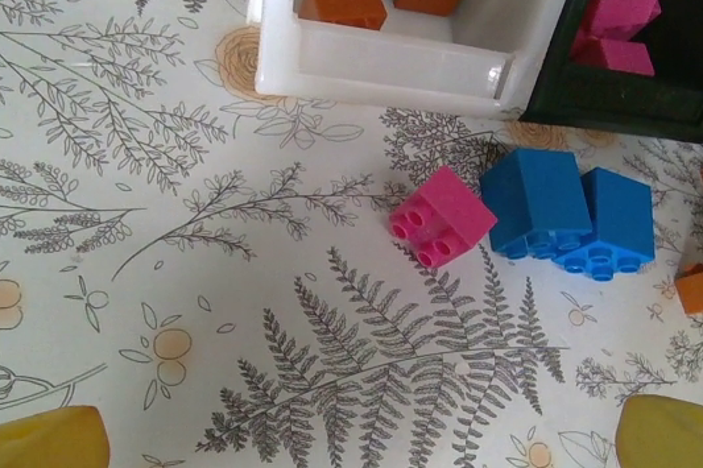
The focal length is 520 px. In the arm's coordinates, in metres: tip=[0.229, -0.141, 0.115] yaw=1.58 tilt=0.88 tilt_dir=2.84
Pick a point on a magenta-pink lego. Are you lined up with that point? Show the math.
Magenta-pink lego: at (624, 1)
Where the gripper would land, going straight down: (264, 435)
Gap right in the image ≈ 0.160 m
Gap up in the image ≈ 0.199 m
Image right, in the arm's axes = (cos(yaw), sin(yaw)) = (cos(1.58), sin(1.58)) = (-0.009, 1.000)
Image up, in the arm's axes = (-sin(yaw), cos(yaw)) = (-1.000, -0.009)
Move = gap right × image right + gap up × image up = 0.160 × (-0.009, 1.000) + 0.199 × (-1.000, -0.009) = (-0.200, 0.158) m
New position = tip + move = (0.229, -0.141) + (-0.200, 0.158) = (0.029, 0.017) m
Distance to move = √((-0.200)² + 0.158²) = 0.255 m
Lined up (within 0.02 m)? 0.255 ≥ 0.02, so no
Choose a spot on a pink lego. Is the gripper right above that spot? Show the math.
Pink lego: at (442, 222)
Where the gripper would land, going straight down: (264, 435)
Gap right in the image ≈ 0.061 m
Gap up in the image ≈ 0.077 m
Image right, in the arm's axes = (cos(yaw), sin(yaw)) = (cos(1.58), sin(1.58)) = (-0.009, 1.000)
Image up, in the arm's axes = (-sin(yaw), cos(yaw)) = (-1.000, -0.009)
Move = gap right × image right + gap up × image up = 0.061 × (-0.009, 1.000) + 0.077 × (-1.000, -0.009) = (-0.078, 0.060) m
New position = tip + move = (0.229, -0.141) + (-0.078, 0.060) = (0.151, -0.081) m
Distance to move = √((-0.078)² + 0.060²) = 0.098 m
Lined up (within 0.02 m)? 0.098 ≥ 0.02, so no
